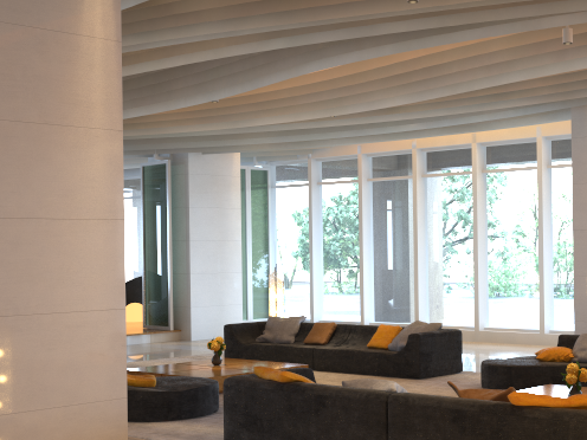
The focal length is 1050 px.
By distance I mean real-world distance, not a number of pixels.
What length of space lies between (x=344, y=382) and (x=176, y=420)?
2.73 metres

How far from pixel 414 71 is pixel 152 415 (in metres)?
5.17

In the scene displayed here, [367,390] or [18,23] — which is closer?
[18,23]

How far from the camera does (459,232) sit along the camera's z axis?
1870 cm

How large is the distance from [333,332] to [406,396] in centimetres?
753

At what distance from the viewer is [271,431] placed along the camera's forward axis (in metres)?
8.46

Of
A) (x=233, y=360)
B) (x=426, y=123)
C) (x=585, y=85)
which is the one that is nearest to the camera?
(x=585, y=85)

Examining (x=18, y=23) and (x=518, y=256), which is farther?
(x=518, y=256)

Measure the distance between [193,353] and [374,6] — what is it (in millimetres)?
10263

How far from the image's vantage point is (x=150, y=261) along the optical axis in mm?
20637

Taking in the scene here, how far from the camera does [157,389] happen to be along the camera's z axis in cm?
1043

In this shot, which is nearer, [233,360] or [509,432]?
[509,432]

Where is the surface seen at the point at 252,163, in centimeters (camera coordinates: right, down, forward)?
(-84, -118, 2248)

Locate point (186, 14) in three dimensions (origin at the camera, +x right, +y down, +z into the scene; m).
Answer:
(-0.89, -1.74, 9.20)

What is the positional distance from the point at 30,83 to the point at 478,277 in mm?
12174

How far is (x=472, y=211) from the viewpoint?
59.8 ft

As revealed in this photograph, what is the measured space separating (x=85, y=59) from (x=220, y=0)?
1.81 meters

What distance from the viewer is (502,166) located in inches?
710

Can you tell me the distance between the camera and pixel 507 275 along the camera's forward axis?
17926mm

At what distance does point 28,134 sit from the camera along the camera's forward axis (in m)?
7.13

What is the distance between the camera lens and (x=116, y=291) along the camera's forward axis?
7.53 m

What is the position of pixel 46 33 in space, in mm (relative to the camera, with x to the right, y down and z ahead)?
(-1606, -1225, 7247)

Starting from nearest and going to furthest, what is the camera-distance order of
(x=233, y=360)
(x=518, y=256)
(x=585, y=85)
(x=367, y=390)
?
(x=367, y=390) → (x=585, y=85) → (x=233, y=360) → (x=518, y=256)
